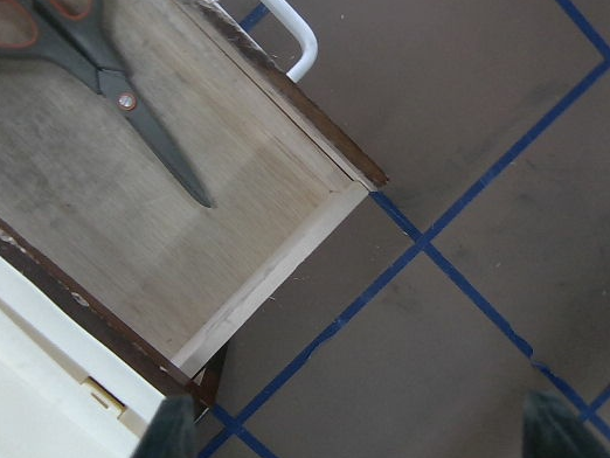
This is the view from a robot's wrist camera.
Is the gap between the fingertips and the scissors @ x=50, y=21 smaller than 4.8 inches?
no
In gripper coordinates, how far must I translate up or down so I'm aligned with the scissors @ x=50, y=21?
6.0 inches up
